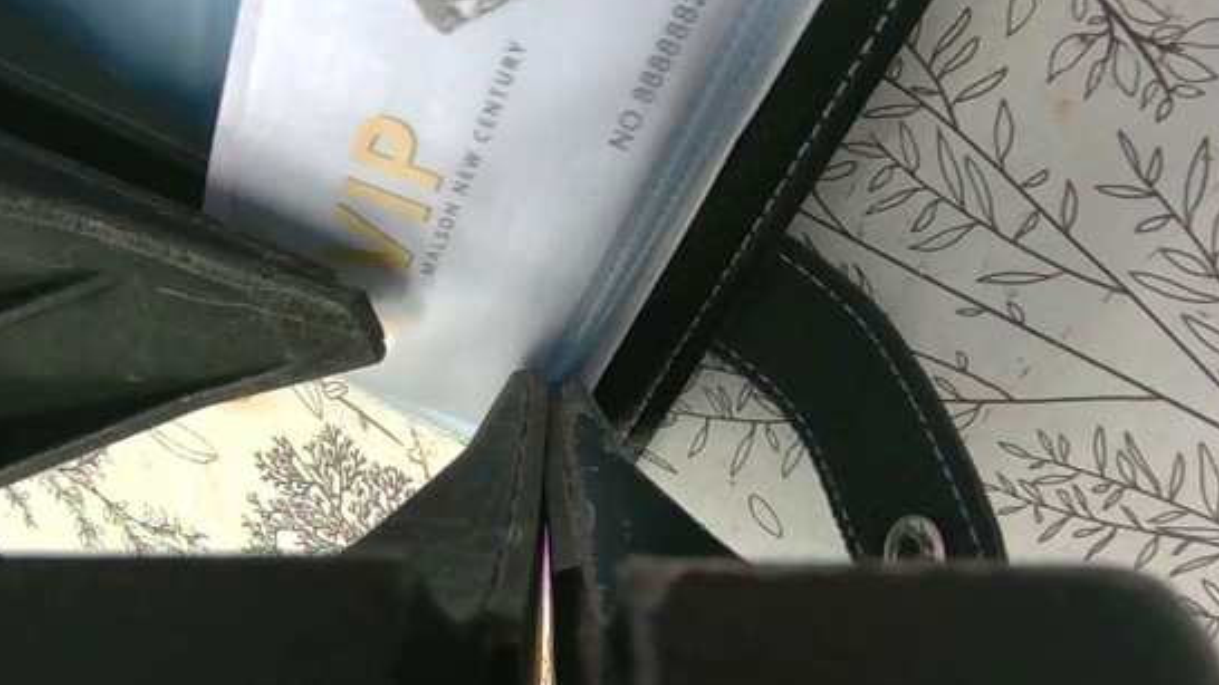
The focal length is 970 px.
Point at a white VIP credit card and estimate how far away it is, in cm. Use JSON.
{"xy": [483, 23], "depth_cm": 12.0}
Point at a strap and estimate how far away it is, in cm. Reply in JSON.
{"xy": [811, 340], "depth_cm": 13.0}
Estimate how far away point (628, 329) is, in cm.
13.9
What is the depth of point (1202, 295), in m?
0.110
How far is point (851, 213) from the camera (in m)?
0.126
